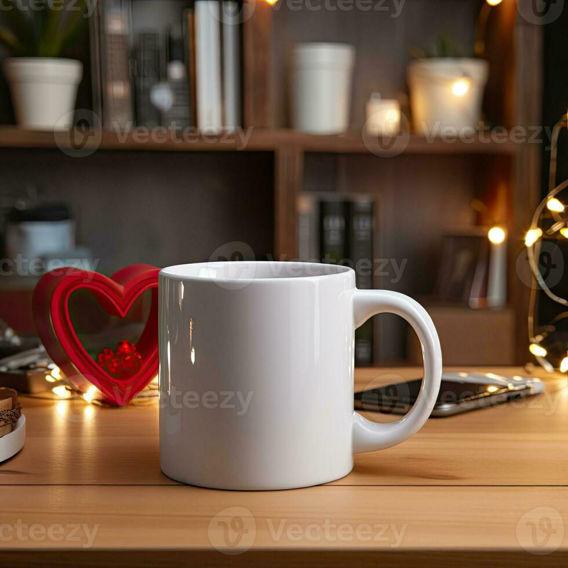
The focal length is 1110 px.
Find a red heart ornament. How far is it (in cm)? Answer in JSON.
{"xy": [112, 305], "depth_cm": 70.0}
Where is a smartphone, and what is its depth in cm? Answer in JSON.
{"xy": [445, 397], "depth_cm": 68.5}
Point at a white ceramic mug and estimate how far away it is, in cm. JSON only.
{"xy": [273, 372], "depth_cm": 55.0}
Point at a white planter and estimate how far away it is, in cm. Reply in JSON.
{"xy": [321, 87], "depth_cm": 147.2}
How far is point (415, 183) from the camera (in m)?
1.654
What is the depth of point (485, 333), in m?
1.481
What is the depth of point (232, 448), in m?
0.551
